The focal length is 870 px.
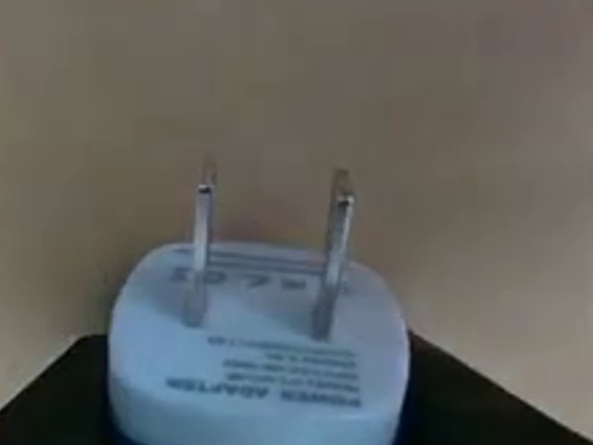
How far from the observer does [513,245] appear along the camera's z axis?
0.366 feet

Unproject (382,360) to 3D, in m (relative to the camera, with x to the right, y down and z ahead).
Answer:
(0.008, 0.013, 0.085)

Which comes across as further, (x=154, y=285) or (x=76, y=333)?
(x=76, y=333)

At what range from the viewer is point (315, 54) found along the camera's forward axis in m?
0.10

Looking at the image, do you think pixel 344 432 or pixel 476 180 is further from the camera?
pixel 476 180

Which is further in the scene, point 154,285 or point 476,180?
point 476,180

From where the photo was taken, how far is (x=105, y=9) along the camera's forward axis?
0.09m

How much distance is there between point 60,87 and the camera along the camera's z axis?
9.6 centimetres

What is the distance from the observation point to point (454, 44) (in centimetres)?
10.0

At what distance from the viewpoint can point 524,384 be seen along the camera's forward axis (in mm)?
121

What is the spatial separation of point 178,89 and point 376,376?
3.9cm

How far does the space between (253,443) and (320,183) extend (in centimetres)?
3.7

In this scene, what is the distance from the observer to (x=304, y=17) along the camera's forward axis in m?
0.10

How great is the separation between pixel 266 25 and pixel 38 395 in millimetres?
46

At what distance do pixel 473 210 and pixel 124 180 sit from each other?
42mm

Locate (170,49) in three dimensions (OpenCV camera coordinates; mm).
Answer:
(-14, -19, 96)

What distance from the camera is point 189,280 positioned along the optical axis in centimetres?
8.4

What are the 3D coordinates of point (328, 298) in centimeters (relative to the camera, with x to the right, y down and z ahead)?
(0.3, 0.7, 8.7)

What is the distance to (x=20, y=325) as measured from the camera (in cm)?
10.8
